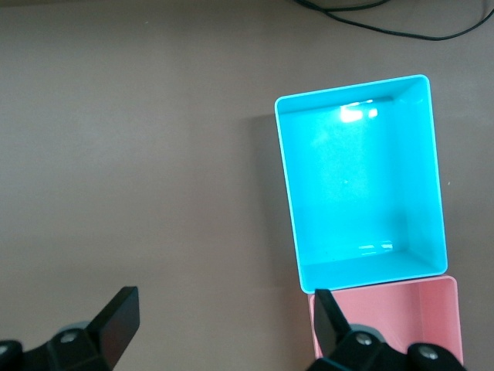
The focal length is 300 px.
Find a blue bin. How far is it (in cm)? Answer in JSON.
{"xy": [357, 143], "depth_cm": 56.2}
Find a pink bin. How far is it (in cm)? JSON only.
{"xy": [415, 311], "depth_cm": 57.8}
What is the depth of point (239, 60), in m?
0.555
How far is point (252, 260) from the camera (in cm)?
58.5
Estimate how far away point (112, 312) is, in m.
0.123
